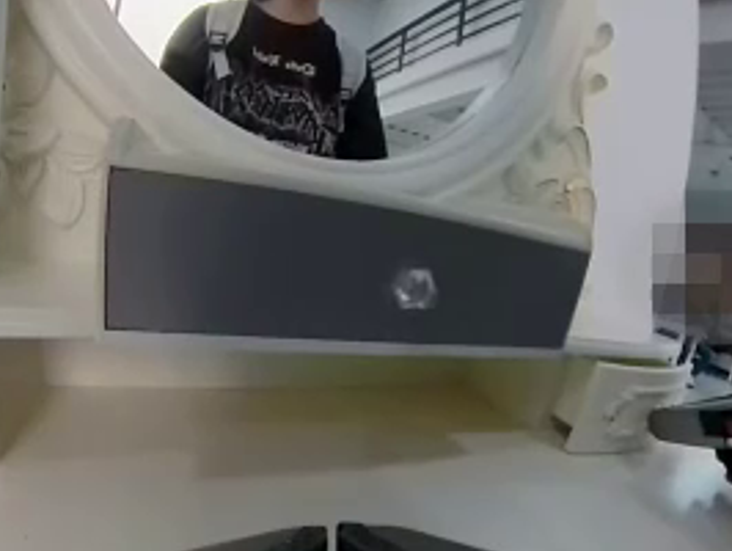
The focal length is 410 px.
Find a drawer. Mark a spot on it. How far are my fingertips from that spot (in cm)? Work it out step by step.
Where the fingertips would meet: at (362, 527), depth ≈ 11.0 cm
Drawer: at (199, 254), depth ≈ 14.2 cm
Ahead = object depth − fingertip depth = 14.2 − 11.0 = 3.2 cm
Right of the fingertips ≈ -5.6 cm
Down from the fingertips ≈ -8.2 cm
Straight-line distance = √(ahead² + right² + down²) = √(3.2² + (-5.6)² + (-8.2)²) = 10.4 cm
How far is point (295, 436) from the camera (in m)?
0.272
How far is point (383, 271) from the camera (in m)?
0.166
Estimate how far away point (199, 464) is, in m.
0.223
